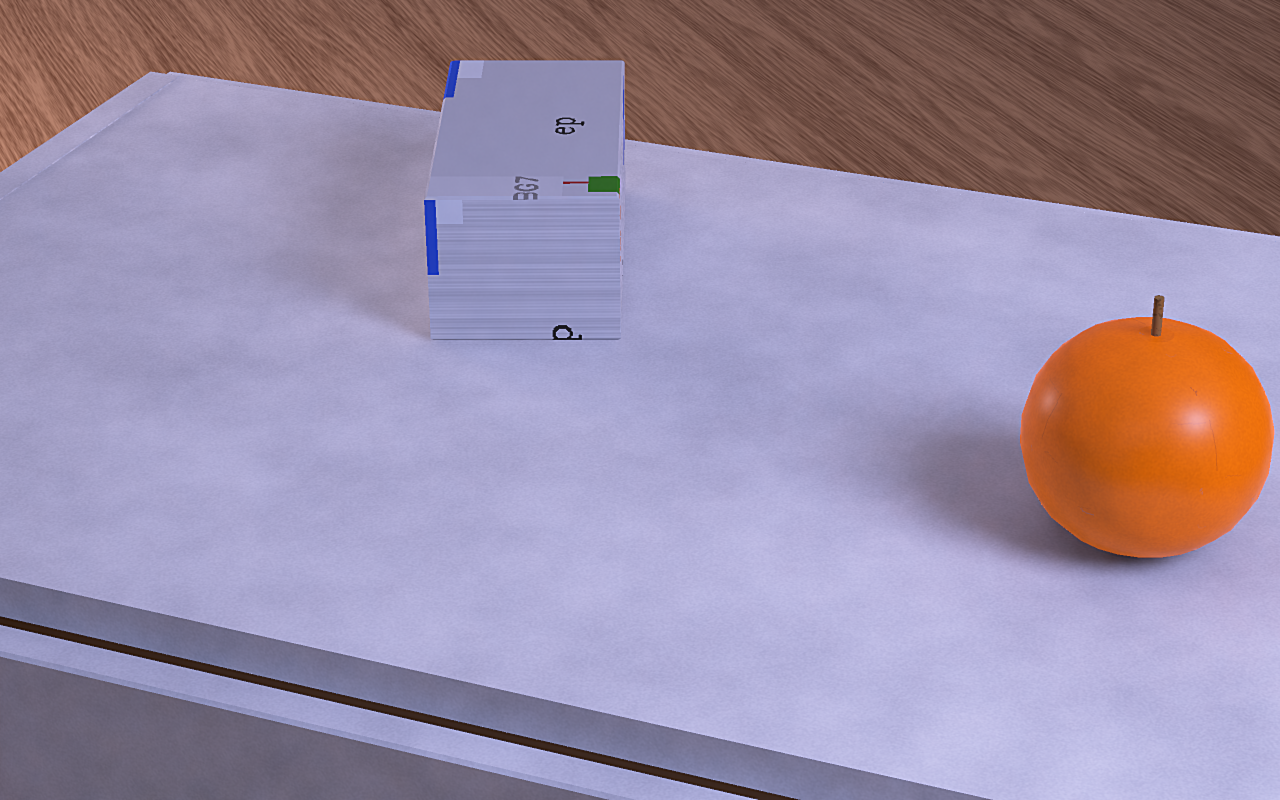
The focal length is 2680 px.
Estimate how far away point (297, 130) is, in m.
0.93
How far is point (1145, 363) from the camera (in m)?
0.65
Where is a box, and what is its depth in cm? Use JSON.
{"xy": [528, 202], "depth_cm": 76.6}
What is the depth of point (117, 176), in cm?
89.5
